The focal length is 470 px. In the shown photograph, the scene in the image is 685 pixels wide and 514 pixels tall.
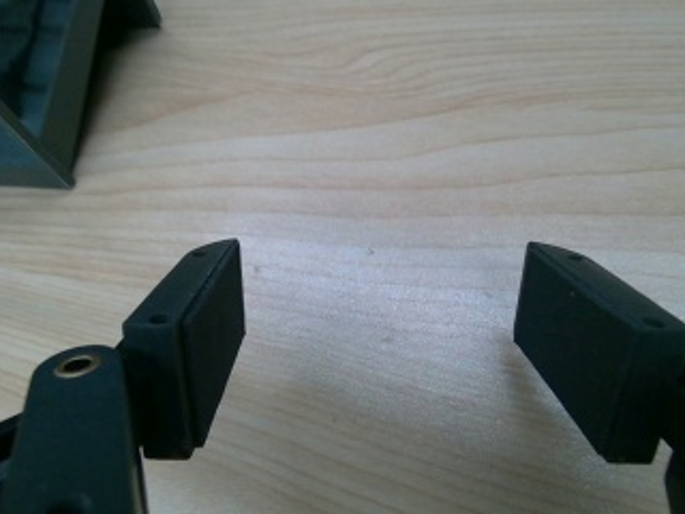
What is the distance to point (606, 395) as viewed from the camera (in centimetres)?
7.2

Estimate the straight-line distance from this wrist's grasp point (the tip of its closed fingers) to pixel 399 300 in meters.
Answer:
0.016

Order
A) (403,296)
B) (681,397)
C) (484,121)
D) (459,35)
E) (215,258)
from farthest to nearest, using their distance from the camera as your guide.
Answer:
(459,35) → (484,121) → (403,296) → (215,258) → (681,397)

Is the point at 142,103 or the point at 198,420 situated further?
the point at 142,103

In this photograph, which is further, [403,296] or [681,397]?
[403,296]

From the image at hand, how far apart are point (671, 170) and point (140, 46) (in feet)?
0.682

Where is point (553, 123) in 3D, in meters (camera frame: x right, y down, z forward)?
(0.067, -0.043, 0.147)

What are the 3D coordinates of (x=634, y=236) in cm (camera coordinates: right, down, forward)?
(7.9, -0.5, 12.4)

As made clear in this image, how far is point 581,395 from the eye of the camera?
7.8cm

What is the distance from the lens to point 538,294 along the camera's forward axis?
3.56 inches

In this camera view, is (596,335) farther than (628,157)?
No

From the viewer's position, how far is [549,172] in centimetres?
13.8

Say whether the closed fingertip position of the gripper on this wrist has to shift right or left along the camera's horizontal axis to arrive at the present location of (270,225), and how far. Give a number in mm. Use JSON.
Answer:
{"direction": "left", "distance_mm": 31}

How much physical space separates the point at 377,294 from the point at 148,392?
2.76 inches

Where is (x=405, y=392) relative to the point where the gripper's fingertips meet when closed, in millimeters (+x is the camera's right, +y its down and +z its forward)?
(7, 27, 2)

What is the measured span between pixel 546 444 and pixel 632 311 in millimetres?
48

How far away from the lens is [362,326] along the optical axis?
0.124m

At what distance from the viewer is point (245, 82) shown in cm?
18.0

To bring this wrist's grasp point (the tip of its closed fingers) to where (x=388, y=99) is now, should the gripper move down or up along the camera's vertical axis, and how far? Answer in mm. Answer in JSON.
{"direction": "up", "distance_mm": 62}

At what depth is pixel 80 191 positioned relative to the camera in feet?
0.538

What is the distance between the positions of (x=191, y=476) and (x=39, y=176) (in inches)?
4.64

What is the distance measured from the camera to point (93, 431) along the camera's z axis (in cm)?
5.4

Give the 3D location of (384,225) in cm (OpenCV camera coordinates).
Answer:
(1.2, -0.9, 13.8)

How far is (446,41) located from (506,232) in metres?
0.085

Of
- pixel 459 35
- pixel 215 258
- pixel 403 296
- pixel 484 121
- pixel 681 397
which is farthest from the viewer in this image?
pixel 459 35

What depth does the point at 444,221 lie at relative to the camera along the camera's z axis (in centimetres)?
13.6
